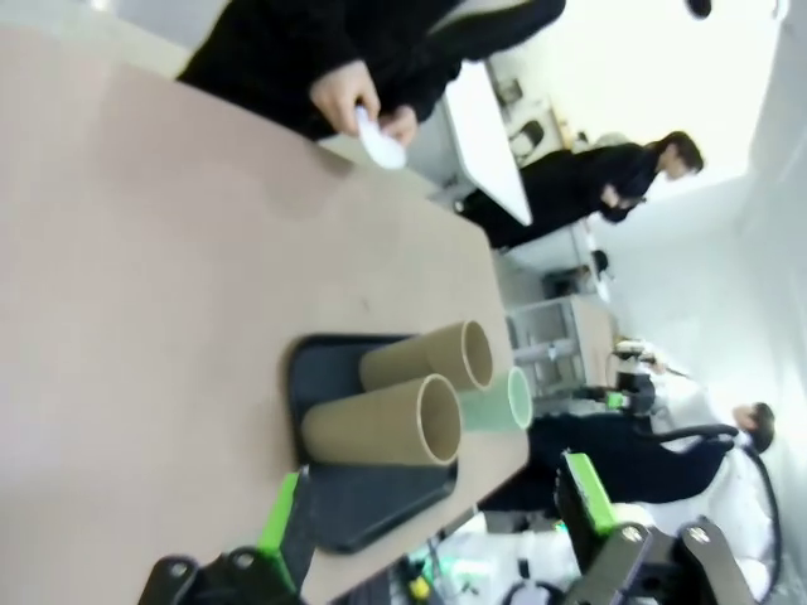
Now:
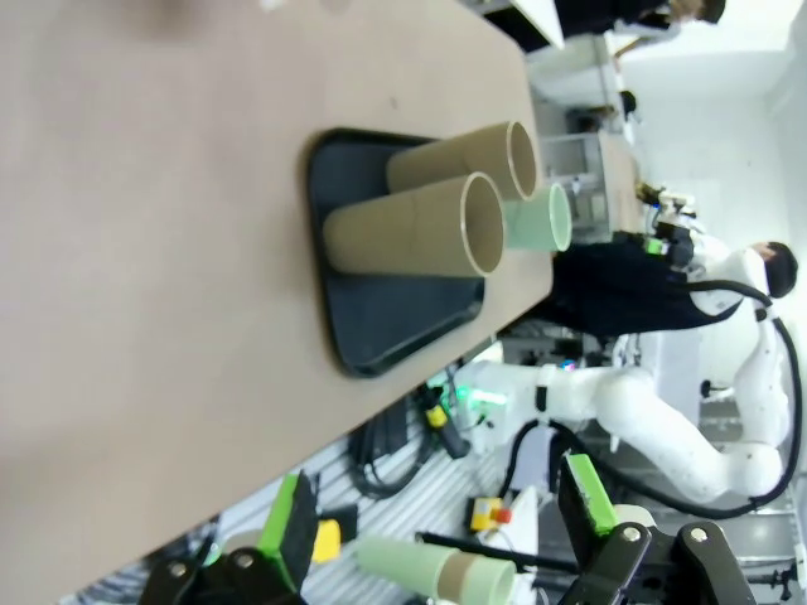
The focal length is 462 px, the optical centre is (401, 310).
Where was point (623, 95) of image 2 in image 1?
[595, 254]
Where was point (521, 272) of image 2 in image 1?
[497, 445]
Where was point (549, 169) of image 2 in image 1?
[528, 336]
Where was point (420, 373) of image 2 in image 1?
[398, 548]
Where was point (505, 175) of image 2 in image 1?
[461, 371]
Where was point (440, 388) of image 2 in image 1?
[422, 562]
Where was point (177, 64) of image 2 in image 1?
[176, 277]
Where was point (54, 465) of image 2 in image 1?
out of view
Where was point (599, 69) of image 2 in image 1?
[571, 233]
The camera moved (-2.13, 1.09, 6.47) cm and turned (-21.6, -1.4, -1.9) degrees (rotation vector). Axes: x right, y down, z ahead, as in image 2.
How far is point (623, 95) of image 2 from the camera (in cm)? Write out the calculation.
Match in image 1: (595, 254)
Lens distortion: too large to triangulate
Depth by eye ≈ 271.9 cm
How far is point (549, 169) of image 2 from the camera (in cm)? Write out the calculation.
Match in image 1: (528, 336)
Lens distortion: too large to triangulate
Depth by eye ≈ 396.8 cm
